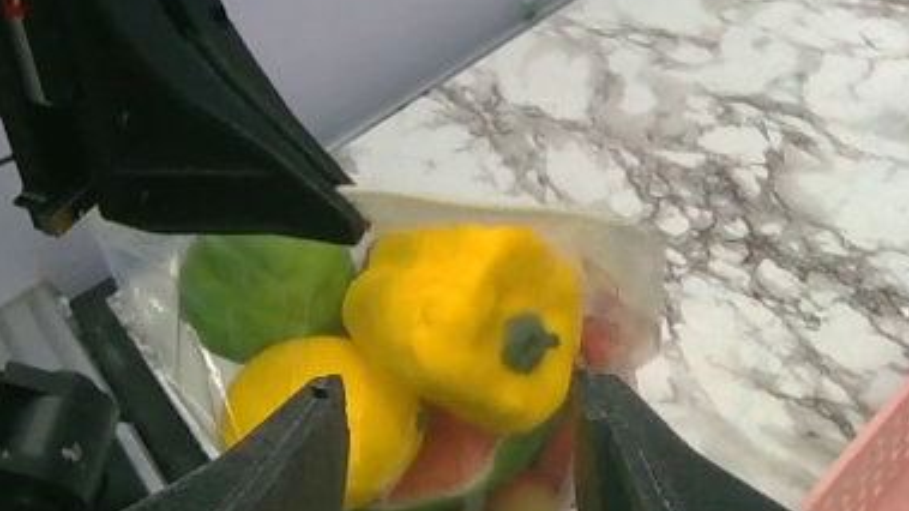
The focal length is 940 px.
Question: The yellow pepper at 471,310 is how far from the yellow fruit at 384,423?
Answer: 58 mm.

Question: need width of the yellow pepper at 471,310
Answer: 78 mm.

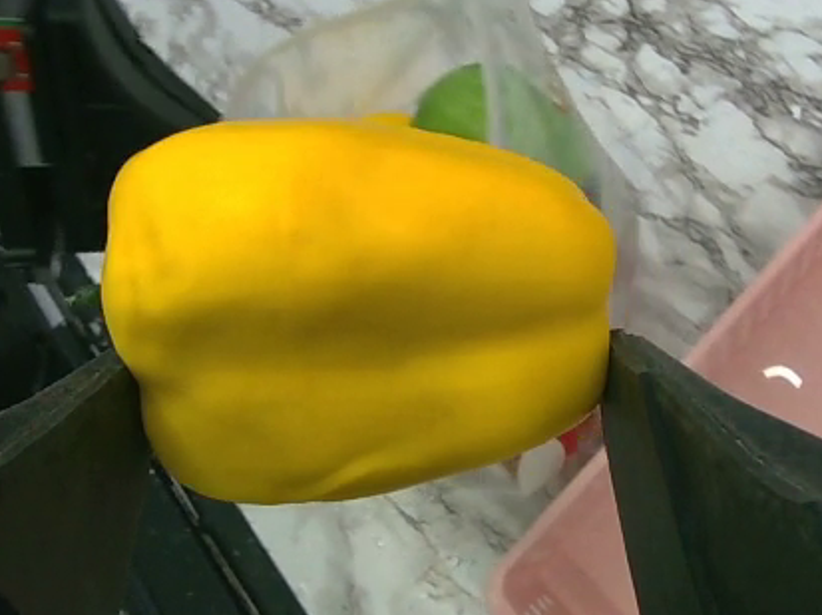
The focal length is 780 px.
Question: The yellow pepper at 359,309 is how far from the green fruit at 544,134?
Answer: 165 mm.

